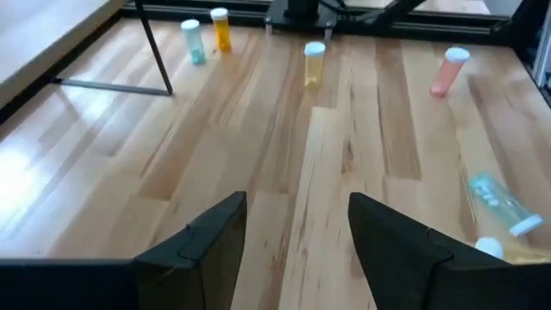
If the photo were mistakenly rotated 180 degrees and then flipped left-to-right, which side of centre would the pink bottle @ (458, 55) be on, right or left?
A: left
B: right
B
To touch the yellow bottle @ (314, 48) and then the pink bottle @ (458, 55), should the gripper travel to the left or right?
A: left
B: right
B
